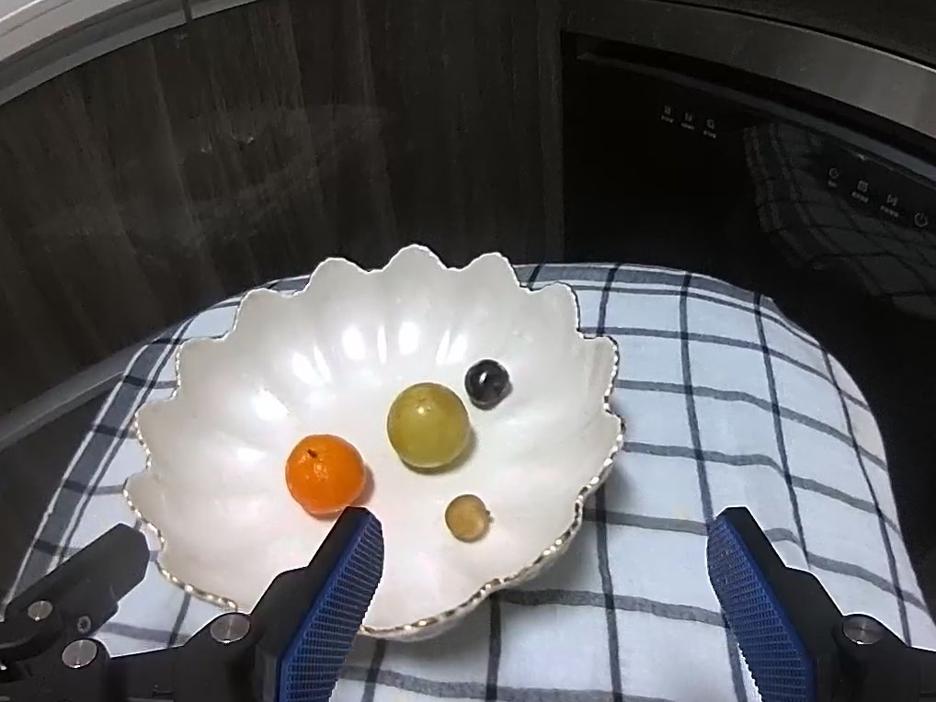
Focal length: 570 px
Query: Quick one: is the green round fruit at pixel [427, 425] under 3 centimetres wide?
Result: no
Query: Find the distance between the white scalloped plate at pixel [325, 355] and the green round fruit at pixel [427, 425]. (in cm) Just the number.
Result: 12.8
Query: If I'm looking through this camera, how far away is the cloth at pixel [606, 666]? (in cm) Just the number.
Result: 23.7
